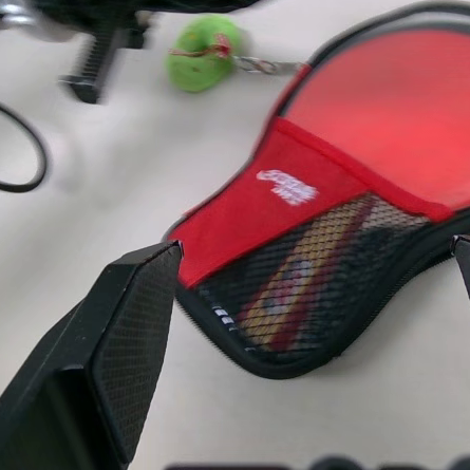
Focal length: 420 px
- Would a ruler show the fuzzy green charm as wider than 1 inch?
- yep
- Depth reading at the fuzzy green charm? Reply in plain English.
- Maybe 12.3 inches.
